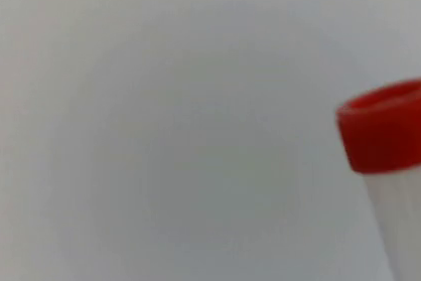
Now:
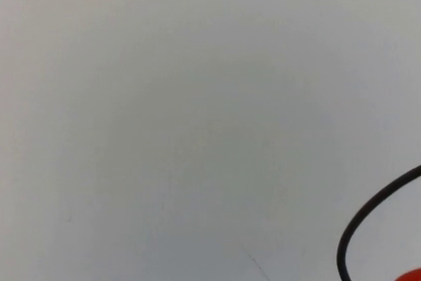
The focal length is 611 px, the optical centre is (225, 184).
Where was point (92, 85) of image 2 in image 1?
[128, 217]
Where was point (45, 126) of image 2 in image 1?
[94, 266]
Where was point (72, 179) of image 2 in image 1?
out of view
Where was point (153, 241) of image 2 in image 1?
out of view
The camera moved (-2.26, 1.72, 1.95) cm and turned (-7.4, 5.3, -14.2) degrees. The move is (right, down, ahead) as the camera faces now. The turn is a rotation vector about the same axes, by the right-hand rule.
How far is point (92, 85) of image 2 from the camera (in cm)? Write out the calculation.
Same point in image 1: (128, 217)
Lens distortion: small
Without the rotation = (128, 217) rotated by (7.4, -5.3, 14.2) degrees = (74, 106)
Disparity in y = 106 − 85 = 21 px
Pixels from centre = 106 − 184 = -78 px
Depth = (focal length × move down − pixels from centre × move ahead) ÷ disparity = (611 × 1.72 − (-78) × 1.95) ÷ 21 = (1050.92 − (-152.1)) ÷ 21 = 1203.02 ÷ 21 = 57.3 cm
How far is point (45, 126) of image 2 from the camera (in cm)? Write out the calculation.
Same point in image 1: (94, 266)
Lens distortion: small
Without the rotation = (94, 266) rotated by (7.4, -5.3, 14.2) degrees = (28, 146)
Disparity in y = 146 − 126 = 20 px
Pixels from centre = 146 − 184 = -38 px
Depth = (focal length × move down − pixels from centre × move ahead) ÷ disparity = (611 × 1.72 − (-38) × 1.95) ÷ 20 = (1050.92 − (-74.1)) ÷ 20 = 1125.02 ÷ 20 = 56.3 cm
